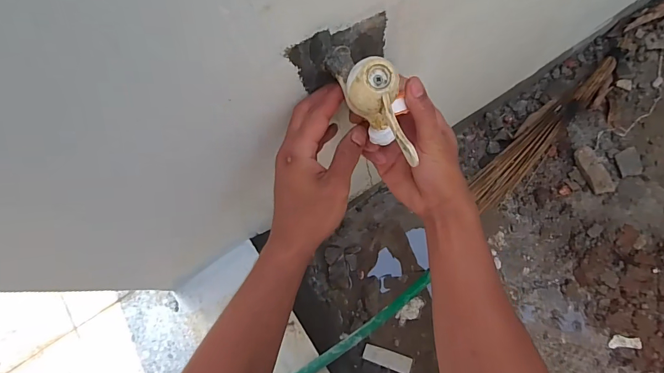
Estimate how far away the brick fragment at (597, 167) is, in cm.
82.2
